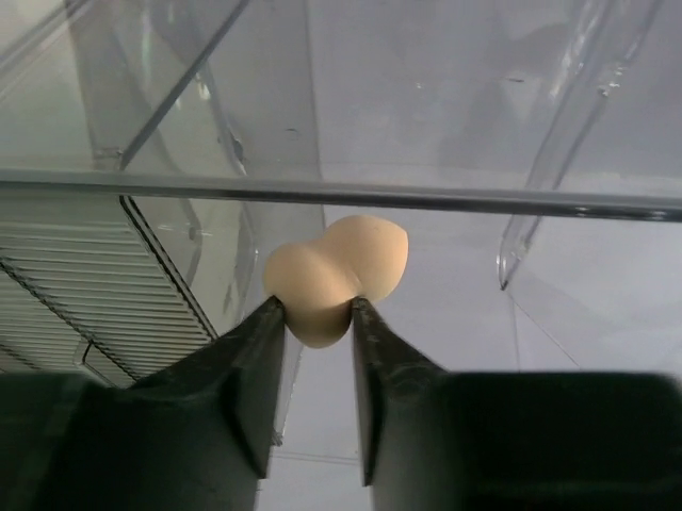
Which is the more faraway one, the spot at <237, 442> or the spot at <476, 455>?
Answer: The spot at <237, 442> is more distant.
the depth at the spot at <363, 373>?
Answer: I'd estimate 3.3 inches.
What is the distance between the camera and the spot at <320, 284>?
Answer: That's 5.3 inches.
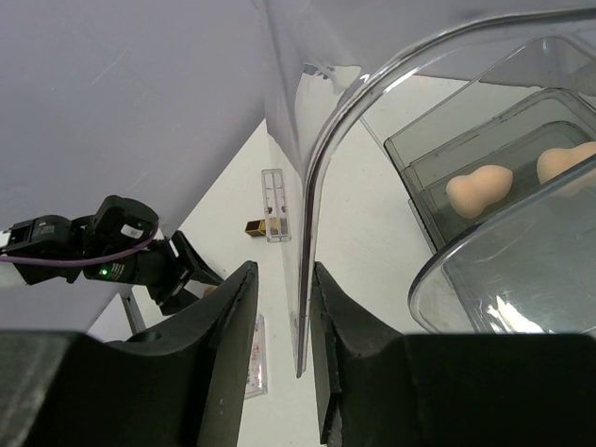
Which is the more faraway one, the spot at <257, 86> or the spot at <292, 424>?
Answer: The spot at <257, 86> is more distant.
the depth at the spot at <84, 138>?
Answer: I'd estimate 29.5 inches.
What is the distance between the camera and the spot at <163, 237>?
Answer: That's 23.5 inches.
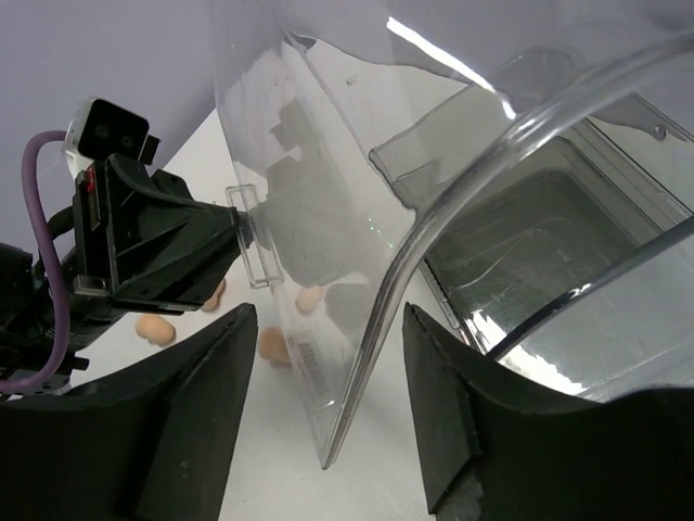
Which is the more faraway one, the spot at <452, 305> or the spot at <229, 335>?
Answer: The spot at <452, 305> is more distant.
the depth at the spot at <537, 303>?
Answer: I'd estimate 15.7 inches.
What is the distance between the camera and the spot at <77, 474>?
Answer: That's 2.2 inches.
